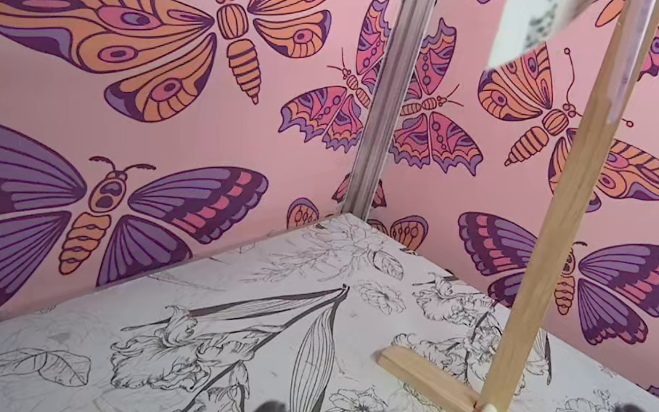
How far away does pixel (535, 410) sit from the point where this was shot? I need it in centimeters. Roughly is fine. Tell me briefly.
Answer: Pixel (535, 410) sits 48 cm from the camera.
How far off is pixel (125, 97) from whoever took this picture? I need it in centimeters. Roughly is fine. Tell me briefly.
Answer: The camera is separated from pixel (125, 97) by 47 cm.
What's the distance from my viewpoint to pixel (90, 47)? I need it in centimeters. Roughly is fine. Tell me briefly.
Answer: In this image, the depth of pixel (90, 47) is roughly 43 cm.
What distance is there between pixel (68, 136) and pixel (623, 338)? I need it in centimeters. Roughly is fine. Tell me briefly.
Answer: In the real scene, pixel (68, 136) and pixel (623, 338) are separated by 66 cm, point to point.
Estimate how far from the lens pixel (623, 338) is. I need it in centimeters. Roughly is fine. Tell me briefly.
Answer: The depth of pixel (623, 338) is 61 cm.
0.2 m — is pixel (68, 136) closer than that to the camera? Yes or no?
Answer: No
